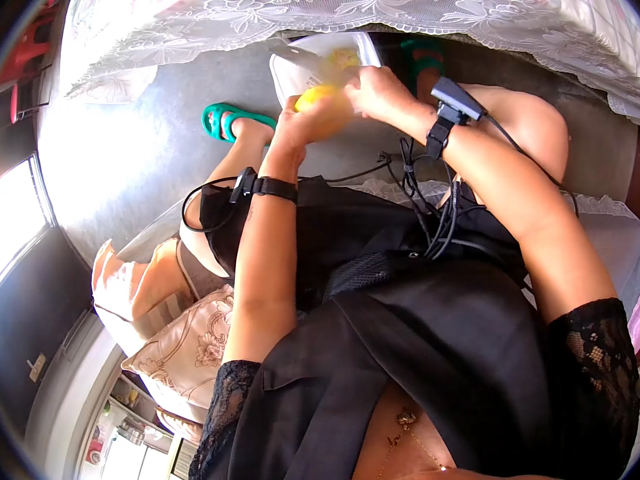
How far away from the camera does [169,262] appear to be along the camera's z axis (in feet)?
1.55

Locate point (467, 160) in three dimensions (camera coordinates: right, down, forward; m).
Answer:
(0.170, -0.093, 0.237)

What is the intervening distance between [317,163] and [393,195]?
0.38m

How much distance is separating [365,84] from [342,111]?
0.09 meters

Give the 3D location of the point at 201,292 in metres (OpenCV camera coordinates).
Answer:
(-0.290, 0.127, 0.544)

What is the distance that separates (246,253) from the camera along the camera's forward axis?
0.33m

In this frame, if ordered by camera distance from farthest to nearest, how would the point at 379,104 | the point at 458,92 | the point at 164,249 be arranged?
the point at 164,249 > the point at 379,104 > the point at 458,92

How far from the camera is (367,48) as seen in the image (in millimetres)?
378

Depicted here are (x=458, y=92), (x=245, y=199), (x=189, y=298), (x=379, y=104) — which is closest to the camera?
(x=458, y=92)

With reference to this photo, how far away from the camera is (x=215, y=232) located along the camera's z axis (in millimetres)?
354

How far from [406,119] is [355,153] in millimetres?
499

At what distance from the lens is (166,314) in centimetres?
47.1

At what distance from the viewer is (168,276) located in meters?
0.48

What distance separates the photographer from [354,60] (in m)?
0.50

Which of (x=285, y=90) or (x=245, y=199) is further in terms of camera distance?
(x=285, y=90)

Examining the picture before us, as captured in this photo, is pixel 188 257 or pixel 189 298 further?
pixel 189 298

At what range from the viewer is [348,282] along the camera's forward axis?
0.957 ft

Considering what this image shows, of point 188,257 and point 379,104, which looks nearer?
point 379,104

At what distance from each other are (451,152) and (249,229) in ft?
0.94

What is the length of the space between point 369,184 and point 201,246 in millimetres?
377

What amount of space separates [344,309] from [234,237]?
221 millimetres

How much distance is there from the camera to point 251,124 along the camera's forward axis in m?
0.64

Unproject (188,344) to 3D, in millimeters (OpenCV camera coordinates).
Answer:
(-281, 220, 433)
